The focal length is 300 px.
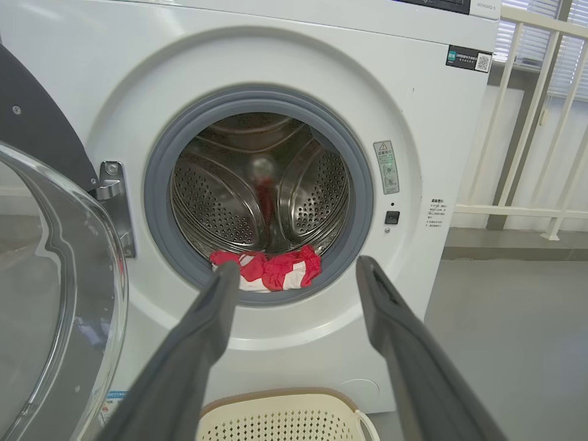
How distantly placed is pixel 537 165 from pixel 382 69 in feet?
4.579

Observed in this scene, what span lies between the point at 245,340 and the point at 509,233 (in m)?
1.441

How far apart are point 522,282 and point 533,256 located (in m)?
0.271

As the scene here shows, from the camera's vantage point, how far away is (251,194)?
2.463ft

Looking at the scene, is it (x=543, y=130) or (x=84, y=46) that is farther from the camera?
(x=543, y=130)

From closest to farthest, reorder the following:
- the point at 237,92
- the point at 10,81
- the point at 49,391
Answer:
the point at 10,81 → the point at 49,391 → the point at 237,92

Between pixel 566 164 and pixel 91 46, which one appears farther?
pixel 566 164

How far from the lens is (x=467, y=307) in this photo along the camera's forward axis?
0.949 meters

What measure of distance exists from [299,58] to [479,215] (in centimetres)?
140.8

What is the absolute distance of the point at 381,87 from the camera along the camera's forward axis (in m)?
0.364

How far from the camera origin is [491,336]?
826mm

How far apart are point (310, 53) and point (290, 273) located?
1.022 ft

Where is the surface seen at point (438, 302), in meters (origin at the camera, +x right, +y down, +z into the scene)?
(0.467, 0.268, 0.956)

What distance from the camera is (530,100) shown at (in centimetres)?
117.8

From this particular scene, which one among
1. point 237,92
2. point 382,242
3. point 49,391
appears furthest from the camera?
point 382,242

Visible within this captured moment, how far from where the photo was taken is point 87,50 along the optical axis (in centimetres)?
31.2

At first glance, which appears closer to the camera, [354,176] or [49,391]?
[49,391]

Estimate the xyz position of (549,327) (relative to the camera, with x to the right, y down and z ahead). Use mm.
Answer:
(784, 331, 876)

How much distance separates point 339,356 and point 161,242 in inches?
13.43

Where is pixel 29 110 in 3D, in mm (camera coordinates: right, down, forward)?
(-216, -90, 241)

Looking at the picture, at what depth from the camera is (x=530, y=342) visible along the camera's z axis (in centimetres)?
81.4

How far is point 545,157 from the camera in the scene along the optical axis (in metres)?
1.281

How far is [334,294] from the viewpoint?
48.7 centimetres
